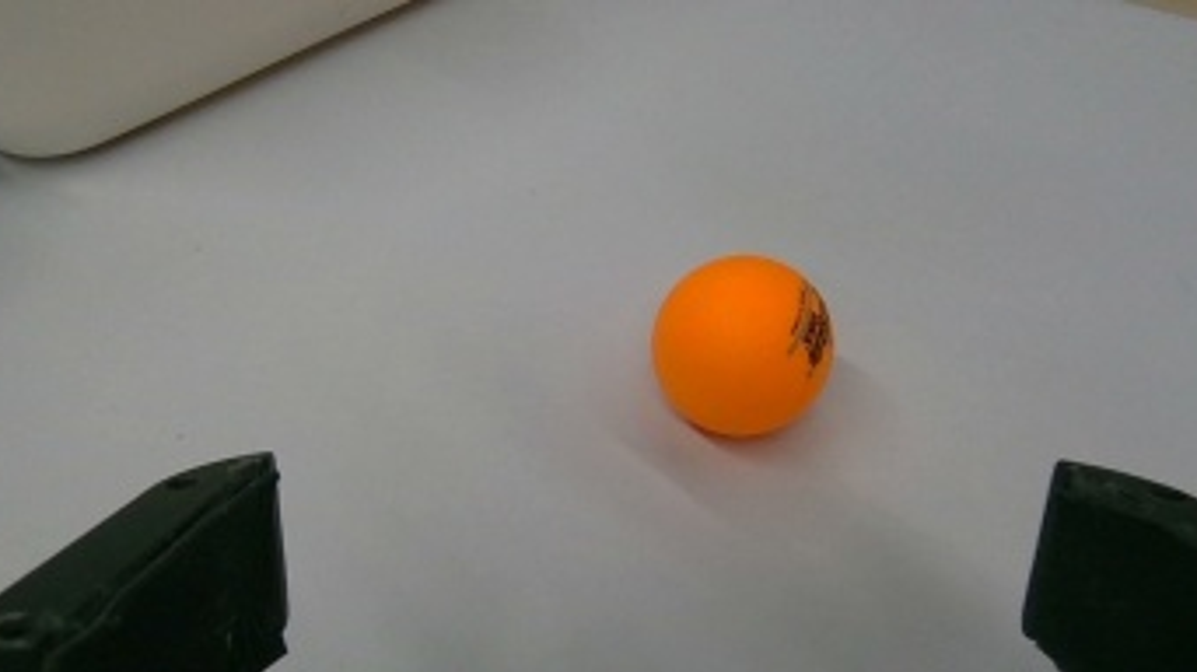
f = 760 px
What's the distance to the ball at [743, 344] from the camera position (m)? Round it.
The camera is 0.16m from the ball at [743, 344].
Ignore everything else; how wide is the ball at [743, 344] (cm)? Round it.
Roughly 4cm.
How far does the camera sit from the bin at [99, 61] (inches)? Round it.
Estimated at 10in.
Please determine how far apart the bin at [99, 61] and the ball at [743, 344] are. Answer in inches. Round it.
Just about 9in.
